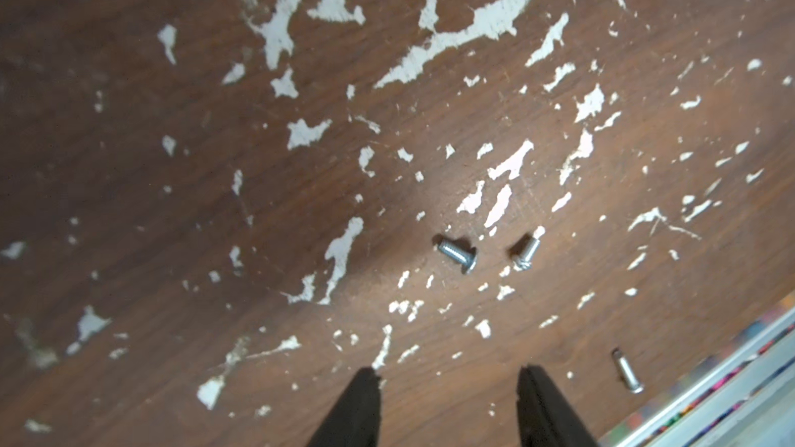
| fingertips to the small grey screw near (465, 257) | right 0.8 centimeters, then up 0.4 centimeters, then forward 4.9 centimeters |
